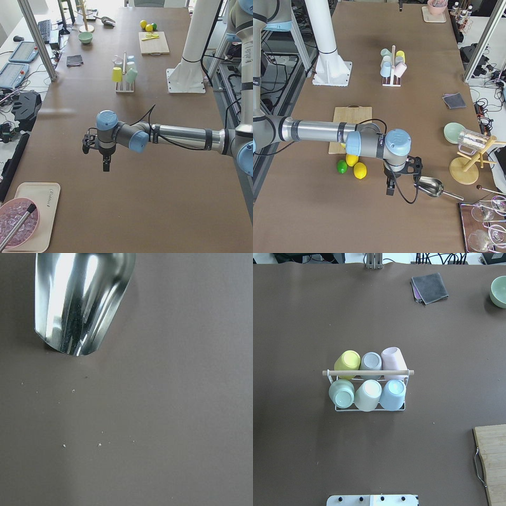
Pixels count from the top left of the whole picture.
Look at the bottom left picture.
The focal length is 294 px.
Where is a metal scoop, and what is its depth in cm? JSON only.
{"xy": [82, 292], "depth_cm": 30.4}
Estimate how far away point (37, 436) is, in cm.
32.6
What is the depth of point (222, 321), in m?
0.335
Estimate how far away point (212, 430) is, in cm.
33.7
